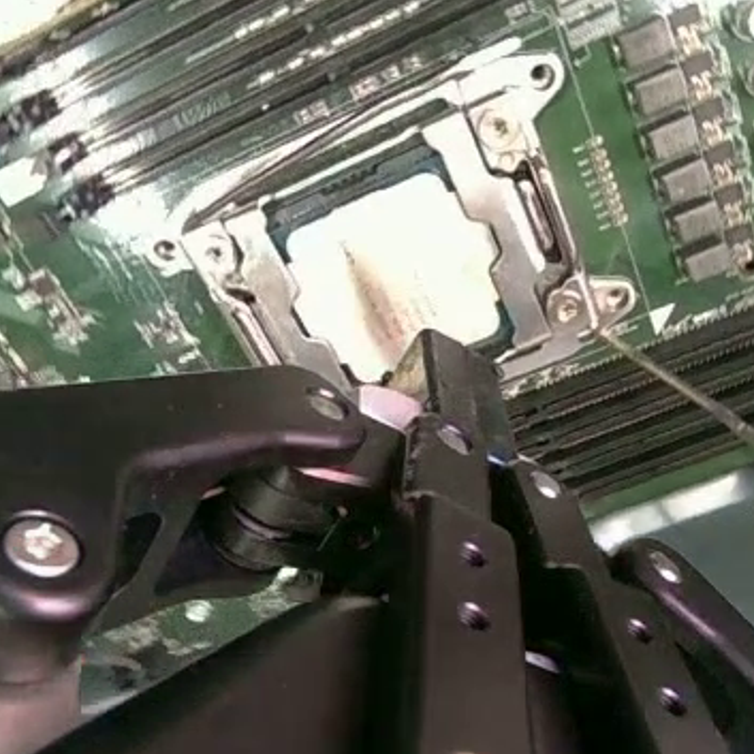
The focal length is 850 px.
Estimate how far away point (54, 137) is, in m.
0.19
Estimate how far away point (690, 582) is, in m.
0.12
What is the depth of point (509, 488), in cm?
12.5
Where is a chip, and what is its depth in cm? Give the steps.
Position in the image: (661, 90)
Edge pixels: (638, 103), (683, 80)
Size in the image = sqrt((683 - 638)**2 + (103 - 80)**2) = 51 px
Physical size ~ 1.0 cm
Distance = focal length * physical size / size in the image = 850 * 1.0 / 51 = 16.7 cm
